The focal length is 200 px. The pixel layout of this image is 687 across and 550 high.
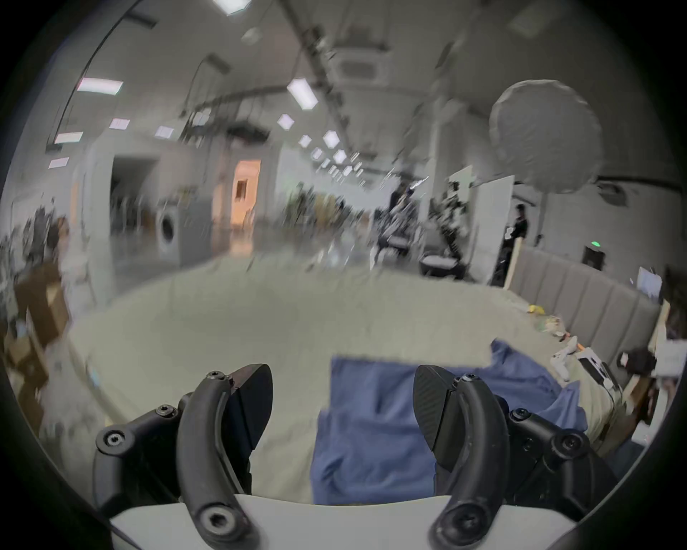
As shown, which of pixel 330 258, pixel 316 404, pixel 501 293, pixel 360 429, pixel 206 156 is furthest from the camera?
pixel 206 156

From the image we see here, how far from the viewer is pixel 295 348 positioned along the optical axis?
0.46 meters

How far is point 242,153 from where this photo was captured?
6.03 m

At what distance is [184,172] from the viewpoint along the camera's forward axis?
502.6 centimetres

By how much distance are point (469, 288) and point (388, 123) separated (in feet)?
25.10

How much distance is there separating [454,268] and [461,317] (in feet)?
7.46

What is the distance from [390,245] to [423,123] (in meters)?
5.60

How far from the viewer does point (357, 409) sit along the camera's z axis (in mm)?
312

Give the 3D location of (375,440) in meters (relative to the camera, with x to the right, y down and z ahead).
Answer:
(0.050, 0.260, 0.250)

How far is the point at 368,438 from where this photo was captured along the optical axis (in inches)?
10.03

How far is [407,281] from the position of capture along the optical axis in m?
1.07

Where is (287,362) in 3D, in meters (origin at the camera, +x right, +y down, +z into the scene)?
(-0.122, 0.190, 0.410)

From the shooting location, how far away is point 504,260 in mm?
3220

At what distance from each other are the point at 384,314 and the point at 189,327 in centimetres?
61.4

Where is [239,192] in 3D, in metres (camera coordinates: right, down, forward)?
(-3.816, -3.059, 6.445)

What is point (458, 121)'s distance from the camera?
458.7 cm

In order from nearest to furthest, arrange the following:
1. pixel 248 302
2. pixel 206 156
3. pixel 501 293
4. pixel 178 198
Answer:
pixel 248 302
pixel 501 293
pixel 178 198
pixel 206 156

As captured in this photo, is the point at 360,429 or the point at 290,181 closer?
the point at 360,429

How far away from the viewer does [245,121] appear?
474.4 cm

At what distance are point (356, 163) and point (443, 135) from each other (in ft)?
10.61

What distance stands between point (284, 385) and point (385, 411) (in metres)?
0.20

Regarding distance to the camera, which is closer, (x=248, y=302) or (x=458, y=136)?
(x=248, y=302)

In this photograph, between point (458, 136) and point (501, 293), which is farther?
point (458, 136)
